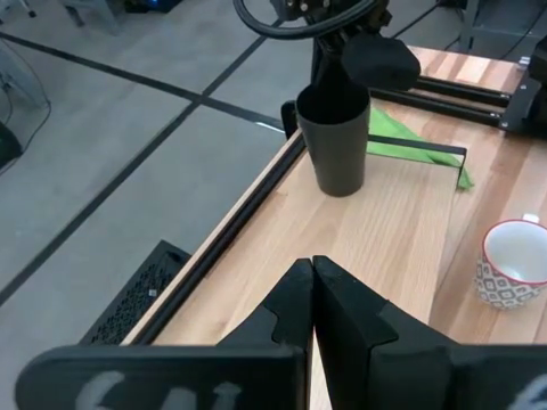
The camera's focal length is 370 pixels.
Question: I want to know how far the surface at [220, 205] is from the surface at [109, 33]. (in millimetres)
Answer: Looks like 2237 mm.

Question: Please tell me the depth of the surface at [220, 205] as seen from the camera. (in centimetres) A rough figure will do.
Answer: 174 cm.

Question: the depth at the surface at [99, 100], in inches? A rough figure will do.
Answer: About 98 in from the camera.

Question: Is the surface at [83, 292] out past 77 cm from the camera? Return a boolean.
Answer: True

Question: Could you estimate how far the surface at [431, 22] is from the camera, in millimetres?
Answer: Depth: 2184 mm.

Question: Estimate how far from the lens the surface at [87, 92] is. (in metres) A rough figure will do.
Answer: 2.60 m.

